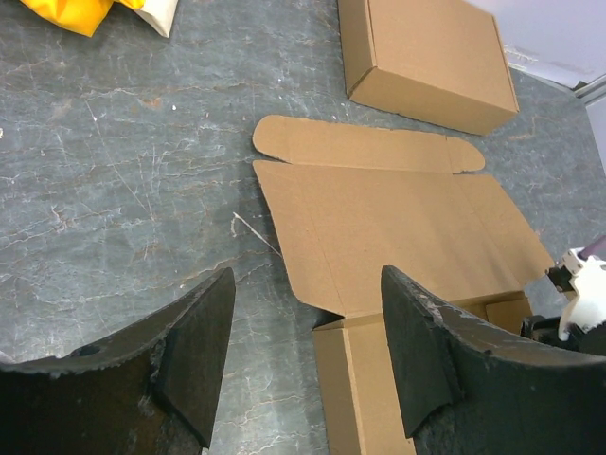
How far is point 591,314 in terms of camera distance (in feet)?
1.033

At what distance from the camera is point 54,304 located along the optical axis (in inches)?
11.02

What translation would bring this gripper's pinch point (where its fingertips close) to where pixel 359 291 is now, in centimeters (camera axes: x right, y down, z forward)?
(4.8, 3.9, 18.5)

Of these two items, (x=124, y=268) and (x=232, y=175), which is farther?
(x=232, y=175)

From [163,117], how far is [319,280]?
22.0 cm

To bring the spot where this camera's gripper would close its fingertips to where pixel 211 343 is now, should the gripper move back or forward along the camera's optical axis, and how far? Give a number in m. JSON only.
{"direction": "back", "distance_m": 0.036}

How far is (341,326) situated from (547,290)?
402 mm

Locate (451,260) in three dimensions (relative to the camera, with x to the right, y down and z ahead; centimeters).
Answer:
(15.9, 3.7, 41.2)

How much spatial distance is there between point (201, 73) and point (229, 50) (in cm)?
5.0

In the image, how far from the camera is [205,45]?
0.406 metres

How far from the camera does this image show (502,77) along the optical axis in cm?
54.2

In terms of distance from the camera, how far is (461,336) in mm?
78

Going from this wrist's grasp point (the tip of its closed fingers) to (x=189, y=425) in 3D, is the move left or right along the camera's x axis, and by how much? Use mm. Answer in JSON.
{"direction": "left", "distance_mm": 28}

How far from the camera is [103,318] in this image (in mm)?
291

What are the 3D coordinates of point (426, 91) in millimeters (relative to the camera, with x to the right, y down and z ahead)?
(150, -172, 468)

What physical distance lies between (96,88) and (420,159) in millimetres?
381

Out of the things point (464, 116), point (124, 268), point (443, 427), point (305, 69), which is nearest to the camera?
point (443, 427)

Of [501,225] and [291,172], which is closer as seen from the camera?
[291,172]

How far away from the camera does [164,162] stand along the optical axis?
0.348 metres

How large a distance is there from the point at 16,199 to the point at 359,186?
319 millimetres

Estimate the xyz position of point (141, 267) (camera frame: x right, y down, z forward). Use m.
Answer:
(-0.143, 0.035, 0.314)

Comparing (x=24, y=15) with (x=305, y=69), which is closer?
(x=24, y=15)

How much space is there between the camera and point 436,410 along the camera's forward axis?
83 mm

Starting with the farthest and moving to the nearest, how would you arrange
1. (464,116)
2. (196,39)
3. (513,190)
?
(513,190) → (464,116) → (196,39)

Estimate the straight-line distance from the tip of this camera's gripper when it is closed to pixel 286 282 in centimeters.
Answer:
22.3

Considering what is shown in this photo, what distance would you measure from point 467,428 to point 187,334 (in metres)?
0.066

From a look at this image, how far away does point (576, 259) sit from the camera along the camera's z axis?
13.10 inches
